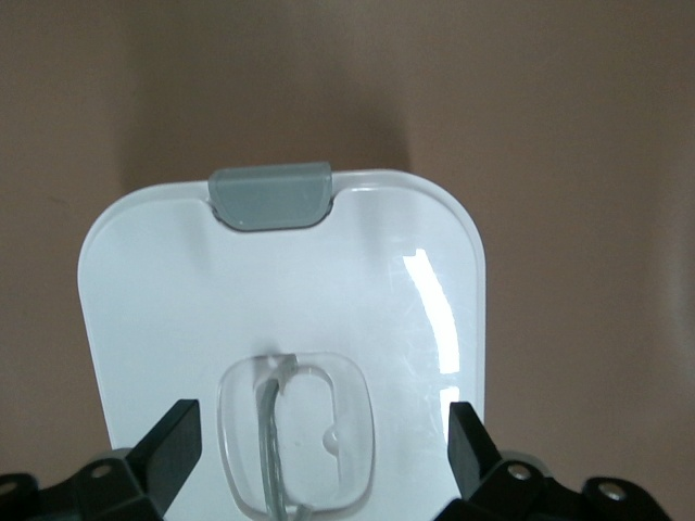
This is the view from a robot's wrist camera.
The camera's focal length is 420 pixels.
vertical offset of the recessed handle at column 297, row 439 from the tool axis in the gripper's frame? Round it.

6 centimeters down.

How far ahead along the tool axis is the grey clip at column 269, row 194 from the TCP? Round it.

Approx. 6 centimeters.

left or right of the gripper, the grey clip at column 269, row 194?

Left.

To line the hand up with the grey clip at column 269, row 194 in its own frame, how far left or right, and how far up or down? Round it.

3 centimeters left, 9 centimeters up.

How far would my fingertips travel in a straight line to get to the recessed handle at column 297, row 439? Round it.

Approx. 11 centimeters.

